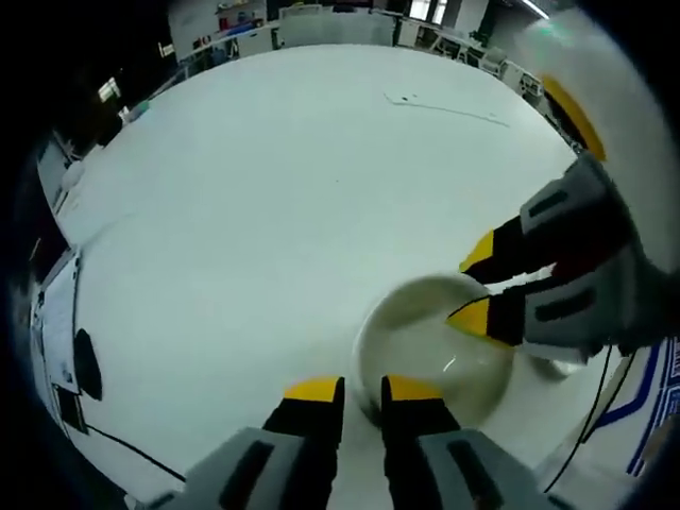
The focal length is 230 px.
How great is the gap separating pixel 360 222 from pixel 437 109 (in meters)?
0.322

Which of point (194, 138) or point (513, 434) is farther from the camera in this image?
point (194, 138)

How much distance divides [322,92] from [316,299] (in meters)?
0.382

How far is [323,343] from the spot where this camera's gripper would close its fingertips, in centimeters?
5.8

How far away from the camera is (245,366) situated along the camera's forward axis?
0.539 ft

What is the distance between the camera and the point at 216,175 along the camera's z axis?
0.760 feet

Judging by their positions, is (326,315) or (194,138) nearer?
(326,315)

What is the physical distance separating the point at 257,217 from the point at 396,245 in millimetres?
145

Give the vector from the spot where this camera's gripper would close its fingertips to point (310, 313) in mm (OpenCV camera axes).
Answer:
(-35, -17, 60)

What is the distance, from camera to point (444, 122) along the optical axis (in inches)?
12.11

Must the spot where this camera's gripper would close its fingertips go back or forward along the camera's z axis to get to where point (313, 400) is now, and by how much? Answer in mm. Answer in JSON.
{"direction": "back", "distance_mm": 36}

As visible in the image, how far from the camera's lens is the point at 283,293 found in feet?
0.618

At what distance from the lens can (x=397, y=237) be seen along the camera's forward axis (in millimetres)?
216

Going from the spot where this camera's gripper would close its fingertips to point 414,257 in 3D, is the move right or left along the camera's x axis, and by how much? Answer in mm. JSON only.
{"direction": "right", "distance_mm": 60}

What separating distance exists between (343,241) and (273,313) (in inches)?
3.61

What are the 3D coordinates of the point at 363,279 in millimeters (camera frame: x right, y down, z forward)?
(8, 5, 198)

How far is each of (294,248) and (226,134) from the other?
25.5 cm

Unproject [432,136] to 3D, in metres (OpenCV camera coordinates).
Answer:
(0.120, -0.213, 0.285)

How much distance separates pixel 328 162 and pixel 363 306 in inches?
6.93

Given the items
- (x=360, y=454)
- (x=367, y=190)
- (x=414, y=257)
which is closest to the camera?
(x=360, y=454)

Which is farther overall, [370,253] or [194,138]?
[194,138]

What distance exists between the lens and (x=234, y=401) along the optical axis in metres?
0.152

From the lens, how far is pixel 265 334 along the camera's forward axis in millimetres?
175

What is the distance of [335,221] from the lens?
0.711 ft

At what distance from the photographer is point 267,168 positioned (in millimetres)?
237

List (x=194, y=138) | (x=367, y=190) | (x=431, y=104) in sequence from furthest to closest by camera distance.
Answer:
(x=431, y=104), (x=194, y=138), (x=367, y=190)

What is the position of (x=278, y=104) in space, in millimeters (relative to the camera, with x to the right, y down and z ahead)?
(-134, -299, 296)
